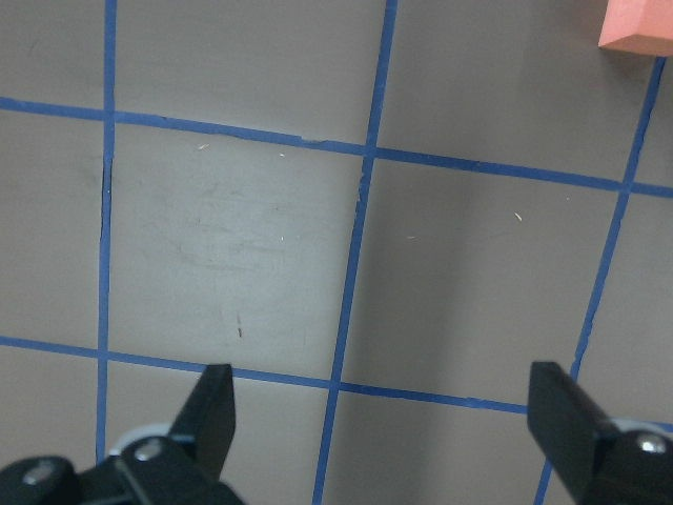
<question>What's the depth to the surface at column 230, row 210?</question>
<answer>around 0.465 meters</answer>
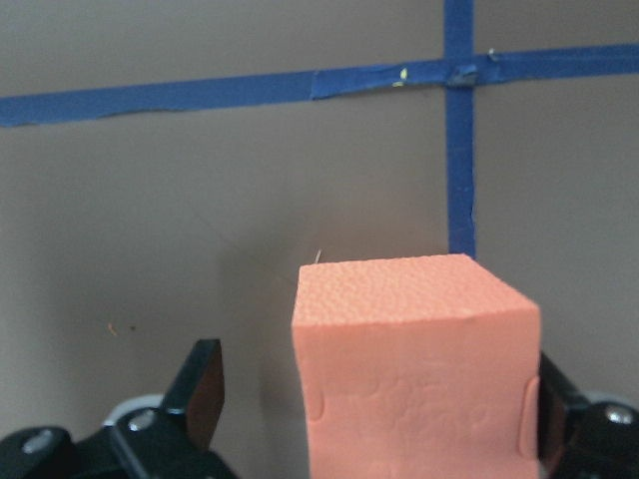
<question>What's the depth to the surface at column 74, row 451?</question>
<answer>around 0.097 meters</answer>
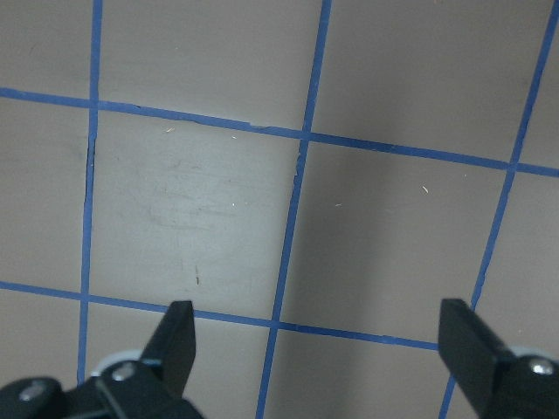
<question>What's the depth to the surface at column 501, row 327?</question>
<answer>around 0.513 meters</answer>
